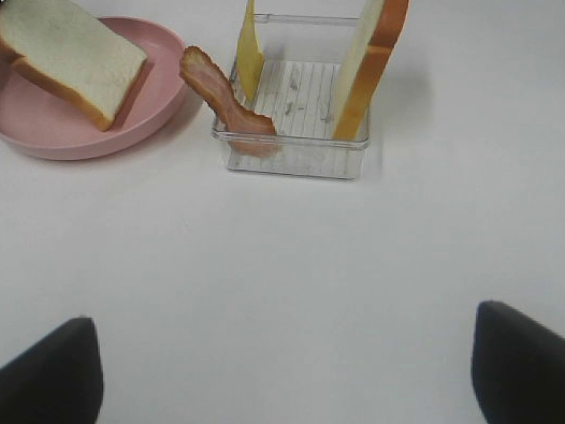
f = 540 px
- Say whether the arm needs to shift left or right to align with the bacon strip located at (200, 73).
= left
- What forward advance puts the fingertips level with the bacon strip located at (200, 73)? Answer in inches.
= 13.7
